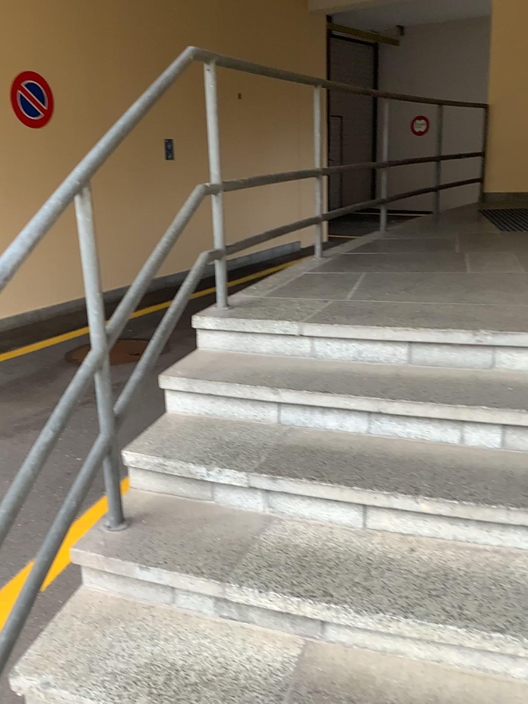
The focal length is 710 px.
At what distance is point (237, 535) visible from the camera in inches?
77.7

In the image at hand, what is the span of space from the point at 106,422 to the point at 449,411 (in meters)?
1.04

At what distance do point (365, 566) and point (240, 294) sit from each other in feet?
4.67

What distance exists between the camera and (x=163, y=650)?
175cm

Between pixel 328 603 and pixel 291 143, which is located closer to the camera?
pixel 328 603

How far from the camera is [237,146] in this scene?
3092 millimetres

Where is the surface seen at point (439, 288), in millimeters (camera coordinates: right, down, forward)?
(757, -278, 3109)

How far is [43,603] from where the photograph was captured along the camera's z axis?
1.86 meters

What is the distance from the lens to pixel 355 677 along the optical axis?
1634 mm

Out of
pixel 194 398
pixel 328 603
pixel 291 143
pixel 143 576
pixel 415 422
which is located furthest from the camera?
pixel 291 143

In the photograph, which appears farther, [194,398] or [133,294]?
[194,398]

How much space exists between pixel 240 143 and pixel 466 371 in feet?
4.80

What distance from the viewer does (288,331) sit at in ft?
8.46

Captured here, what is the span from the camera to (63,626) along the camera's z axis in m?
1.86

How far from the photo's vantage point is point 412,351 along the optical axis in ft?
8.13

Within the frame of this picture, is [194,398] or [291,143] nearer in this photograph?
[194,398]

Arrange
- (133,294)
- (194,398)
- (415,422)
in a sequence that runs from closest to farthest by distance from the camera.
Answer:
(133,294) < (415,422) < (194,398)

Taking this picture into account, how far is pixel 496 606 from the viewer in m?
1.67

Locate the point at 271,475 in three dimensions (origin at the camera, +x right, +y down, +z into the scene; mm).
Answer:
(21, 356, 2053)

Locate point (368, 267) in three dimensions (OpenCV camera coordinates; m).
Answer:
(0.55, -0.44, 3.75)

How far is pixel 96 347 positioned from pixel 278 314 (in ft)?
2.88

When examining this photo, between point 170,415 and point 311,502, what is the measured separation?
0.62 meters

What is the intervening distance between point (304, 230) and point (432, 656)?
2.50 meters
